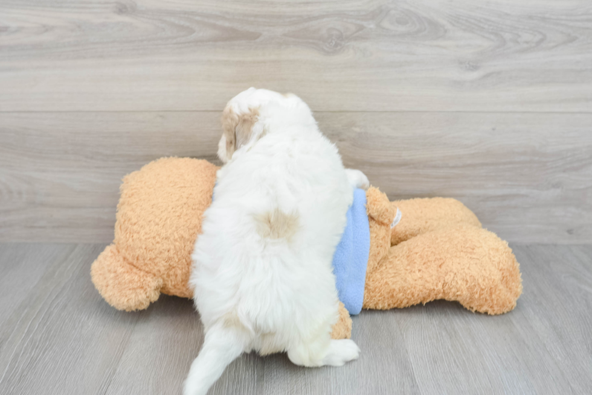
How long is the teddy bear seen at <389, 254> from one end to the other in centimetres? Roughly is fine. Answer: 48 cm.
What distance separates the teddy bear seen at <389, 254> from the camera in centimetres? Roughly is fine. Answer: 67 cm.
